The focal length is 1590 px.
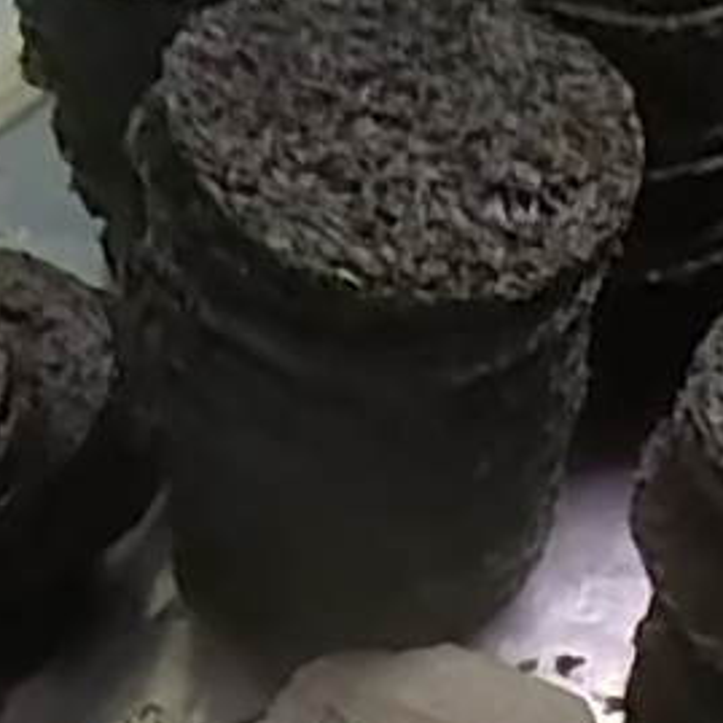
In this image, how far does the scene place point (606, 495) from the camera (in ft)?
2.830

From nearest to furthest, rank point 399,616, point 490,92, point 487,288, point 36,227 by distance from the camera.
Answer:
1. point 487,288
2. point 490,92
3. point 399,616
4. point 36,227

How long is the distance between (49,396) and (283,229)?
0.723ft

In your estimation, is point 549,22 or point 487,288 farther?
point 549,22

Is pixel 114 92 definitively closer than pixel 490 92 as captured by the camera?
No

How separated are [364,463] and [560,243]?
0.392ft

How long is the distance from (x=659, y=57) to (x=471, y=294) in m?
0.218

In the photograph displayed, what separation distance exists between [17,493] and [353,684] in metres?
0.182

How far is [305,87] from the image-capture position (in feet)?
2.195

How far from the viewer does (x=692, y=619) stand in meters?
0.582

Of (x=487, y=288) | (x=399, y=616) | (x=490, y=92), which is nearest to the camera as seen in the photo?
(x=487, y=288)

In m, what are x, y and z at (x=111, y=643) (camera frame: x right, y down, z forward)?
(-0.129, 0.146, 0.816)

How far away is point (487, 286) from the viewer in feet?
2.023

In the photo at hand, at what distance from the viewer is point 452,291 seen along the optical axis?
61.2 cm

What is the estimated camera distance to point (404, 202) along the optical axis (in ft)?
2.081

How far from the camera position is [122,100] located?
874 millimetres

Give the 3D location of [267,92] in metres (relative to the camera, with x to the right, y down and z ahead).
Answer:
(-0.038, -0.109, 0.659)

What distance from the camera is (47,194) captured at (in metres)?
1.136

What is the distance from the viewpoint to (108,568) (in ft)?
2.775

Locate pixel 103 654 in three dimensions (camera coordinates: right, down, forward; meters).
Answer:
(-0.133, 0.151, 0.811)

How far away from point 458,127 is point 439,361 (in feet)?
0.350

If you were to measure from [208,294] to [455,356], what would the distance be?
0.101 metres

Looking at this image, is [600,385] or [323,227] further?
[600,385]
